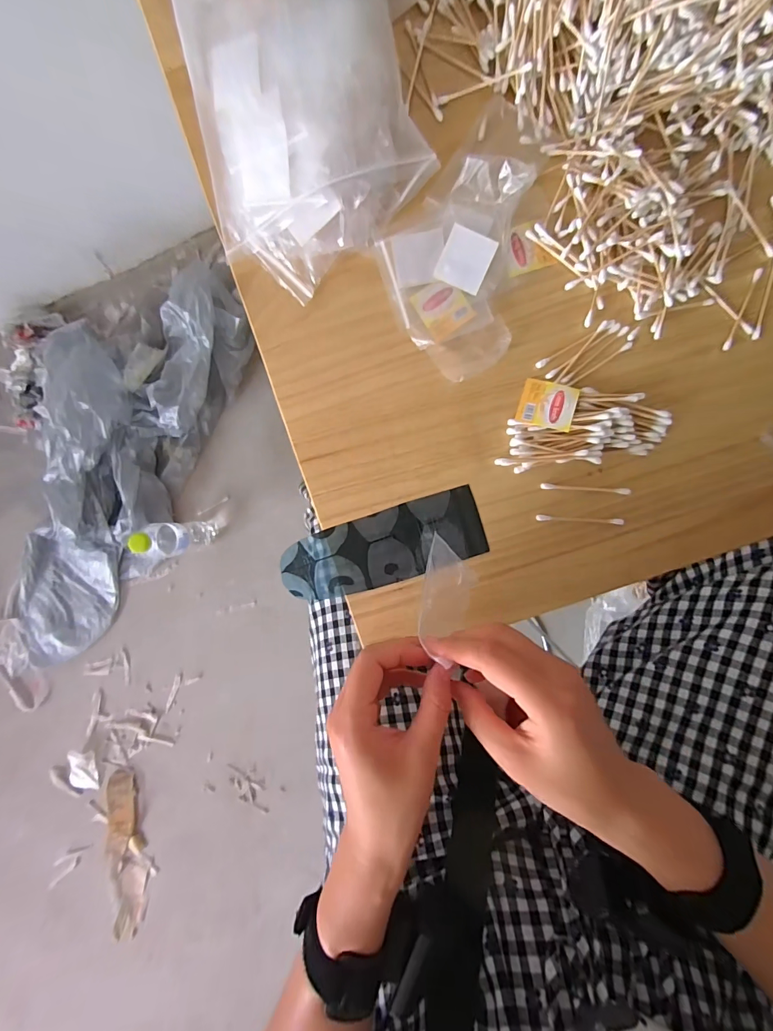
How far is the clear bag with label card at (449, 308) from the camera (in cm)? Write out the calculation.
Opposite edges: (453, 223), (453, 382)
Physical size ≈ 12.9 cm
Size in pixels = 382 − 223 = 159 px
Focal length ≈ 410 px
Depth = focal length × physical size / size in pixels = 410 × 12.9 / 159 = 33.3 cm
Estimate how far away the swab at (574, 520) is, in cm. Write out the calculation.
Opposite edges: (535, 518), (624, 522)
Physical size ≈ 7.4 cm
Size in pixels = √((624 − 535)² + (522 − 518)²) = 89 px
Depth = focal length × physical size / size in pixels = 410 × 7.4 / 89 = 34.1 cm
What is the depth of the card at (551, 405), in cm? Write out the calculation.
Opposite edges: (519, 400), (574, 415)
Physical size ≈ 4.6 cm
Size in pixels = √((574 − 519)² + (415 − 400)²) = 57 px
Depth = focal length × physical size / size in pixels = 410 × 4.6 / 57 = 33.1 cm
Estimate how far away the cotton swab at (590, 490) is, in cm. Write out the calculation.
Opposite edges: (540, 486), (631, 492)
Physical size ≈ 7.6 cm
Size in pixels = √((631 − 540)² + (492 − 486)²) = 91 px
Depth = focal length × physical size / size in pixels = 410 × 7.6 / 91 = 34.2 cm
